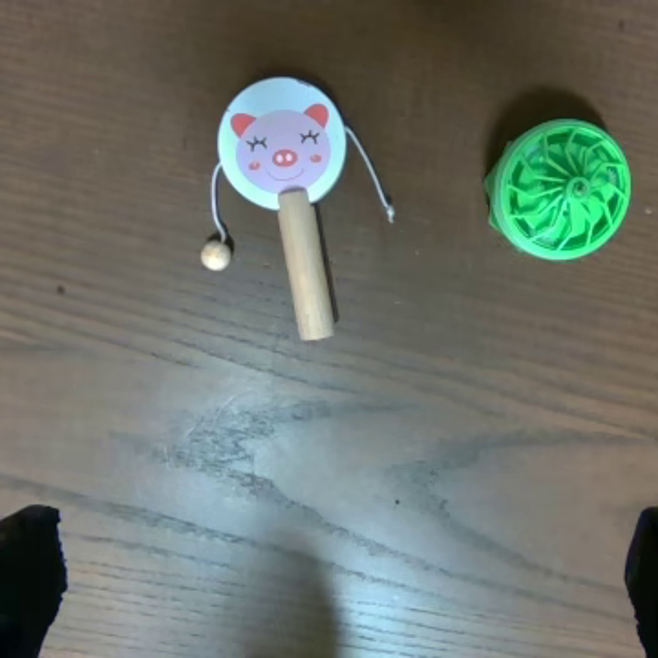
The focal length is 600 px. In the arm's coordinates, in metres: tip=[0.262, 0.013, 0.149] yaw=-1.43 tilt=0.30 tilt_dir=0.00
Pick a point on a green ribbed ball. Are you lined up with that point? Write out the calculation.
Green ribbed ball: pixel (562, 187)
Spot straight below the gripper: (319, 349)
Offset right in the image ≈ 0.088 m
Offset up in the image ≈ 0.066 m
Image right, in the arm's axes = (cos(yaw), sin(yaw)) = (cos(-1.43), sin(-1.43)) = (0.140, -0.990)
Image up, in the arm's axes = (-sin(yaw), cos(yaw)) = (0.990, 0.140)
Move = offset right * image right + offset up * image up = 0.088 * (0.140, -0.990) + 0.066 * (0.990, 0.140) = (0.078, -0.078) m
Goal = tip + move = (0.262, 0.013) + (0.078, -0.078) = (0.340, -0.065) m
Distance to move = sqrt(0.078^2 + (-0.078)^2) = 0.110 m
Lined up (within 0.02 m)? 0.110 >= 0.02, so no
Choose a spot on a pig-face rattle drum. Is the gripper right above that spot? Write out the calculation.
Pig-face rattle drum: pixel (284, 158)
Spot straight below the gripper: (319, 349)
Offset right in the image ≈ -0.013 m
Offset up in the image ≈ 0.078 m
Image right, in the arm's axes = (cos(yaw), sin(yaw)) = (cos(-1.43), sin(-1.43)) = (0.140, -0.990)
Image up, in the arm's axes = (-sin(yaw), cos(yaw)) = (0.990, 0.140)
Move = offset right * image right + offset up * image up = -0.013 * (0.140, -0.990) + 0.078 * (0.990, 0.140) = (0.075, 0.024) m
Goal = tip + move = (0.262, 0.013) + (0.075, 0.024) = (0.337, 0.037) m
Distance to move = sqrt(0.075^2 + 0.024^2) = 0.079 m
Lined up (within 0.02 m)? 0.079 >= 0.02, so no
